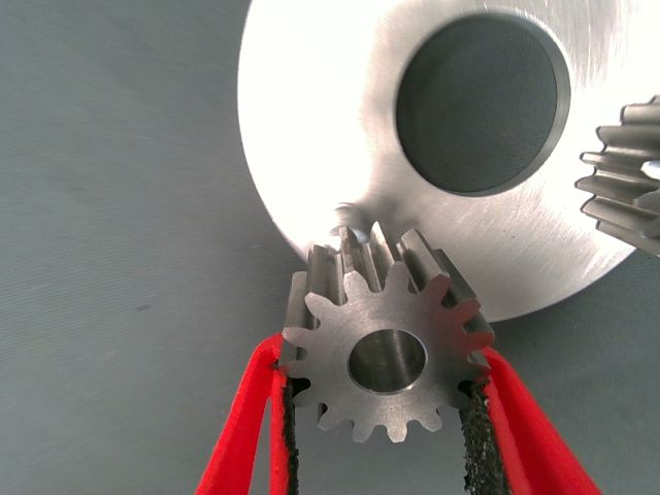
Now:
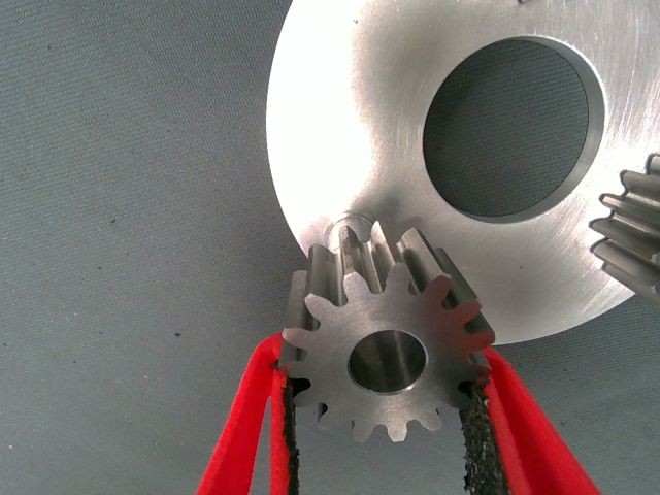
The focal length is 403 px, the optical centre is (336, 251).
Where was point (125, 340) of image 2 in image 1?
[109, 314]
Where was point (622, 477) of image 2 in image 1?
[605, 460]
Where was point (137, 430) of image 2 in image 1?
[121, 407]
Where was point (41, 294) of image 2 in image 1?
[29, 266]
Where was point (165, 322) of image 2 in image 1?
[149, 295]
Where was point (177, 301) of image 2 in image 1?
[161, 274]
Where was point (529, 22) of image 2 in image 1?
out of view
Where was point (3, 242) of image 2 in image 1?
out of view
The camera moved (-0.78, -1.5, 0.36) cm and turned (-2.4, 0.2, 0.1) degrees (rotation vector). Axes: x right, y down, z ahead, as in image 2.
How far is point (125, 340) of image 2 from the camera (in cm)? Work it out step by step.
Same point in image 1: (109, 314)
Lens distortion: small
With the camera's turn undone = (109, 314) rotated by (2.4, -0.2, -0.1) degrees = (109, 297)
Parallax in y = 297 - 340 = -43 px
Pixels from centre = 297 - 251 = 46 px
Depth = (focal length * move down - pixels from centre * move ahead) / parallax = (403 * (-1.5) - 46 * 0.36) / (-43) = (-604.5 - 16.56) / (-43) = -621.06 / (-43) = 14.4 cm
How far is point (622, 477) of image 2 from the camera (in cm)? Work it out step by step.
Same point in image 1: (605, 460)
Lens distortion: small
With the camera's turn undone = (605, 460) rotated by (2.4, -0.2, -0.1) degrees = (598, 438)
Parallax in y = 438 - 477 = -39 px
Pixels from centre = 438 - 251 = 187 px
Depth = (focal length * move down - pixels from centre * move ahead) / parallax = (403 * (-1.5) - 187 * 0.36) / (-39) = (-604.5 - 67.32) / (-39) = -671.82 / (-39) = 17.2 cm
